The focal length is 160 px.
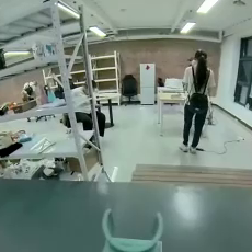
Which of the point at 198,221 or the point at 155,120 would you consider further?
the point at 155,120

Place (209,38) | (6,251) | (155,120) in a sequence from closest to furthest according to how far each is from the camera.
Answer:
1. (6,251)
2. (155,120)
3. (209,38)

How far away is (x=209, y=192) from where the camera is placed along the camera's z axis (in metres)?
1.28

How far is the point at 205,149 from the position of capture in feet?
9.31

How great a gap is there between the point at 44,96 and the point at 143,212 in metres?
1.49

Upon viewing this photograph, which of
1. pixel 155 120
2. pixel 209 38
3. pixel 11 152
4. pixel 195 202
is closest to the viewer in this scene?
pixel 195 202

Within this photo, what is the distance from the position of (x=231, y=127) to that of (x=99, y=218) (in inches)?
167.84

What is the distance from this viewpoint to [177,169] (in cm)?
199.7

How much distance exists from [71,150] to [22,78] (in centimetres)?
653.5

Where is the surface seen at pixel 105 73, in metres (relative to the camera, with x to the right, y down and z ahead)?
(-0.779, -2.056, 6.784)

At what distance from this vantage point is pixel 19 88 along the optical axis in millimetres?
6602

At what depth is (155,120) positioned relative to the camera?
4.58 meters

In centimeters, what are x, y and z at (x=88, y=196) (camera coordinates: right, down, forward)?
(-33.6, 59.5, 132.5)

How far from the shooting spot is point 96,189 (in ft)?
4.68

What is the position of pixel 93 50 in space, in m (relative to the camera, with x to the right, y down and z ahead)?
(-1.236, -2.992, 6.717)

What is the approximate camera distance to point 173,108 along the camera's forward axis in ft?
19.86

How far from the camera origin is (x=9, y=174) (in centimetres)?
194.8

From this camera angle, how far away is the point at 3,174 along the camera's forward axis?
76.60 inches

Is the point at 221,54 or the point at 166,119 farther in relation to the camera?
the point at 221,54

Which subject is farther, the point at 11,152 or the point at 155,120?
the point at 155,120

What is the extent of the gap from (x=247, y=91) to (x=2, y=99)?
9.35m

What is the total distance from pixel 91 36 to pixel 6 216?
21.864ft

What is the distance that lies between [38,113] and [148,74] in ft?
17.91
